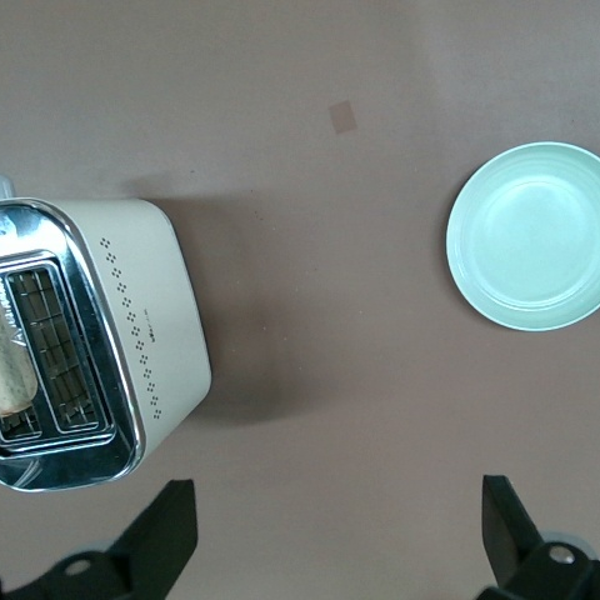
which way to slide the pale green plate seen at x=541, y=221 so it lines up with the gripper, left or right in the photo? Left.
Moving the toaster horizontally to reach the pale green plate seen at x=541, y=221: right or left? Right.
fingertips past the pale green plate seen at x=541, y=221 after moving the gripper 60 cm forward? Yes.
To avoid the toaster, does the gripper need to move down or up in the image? Down.
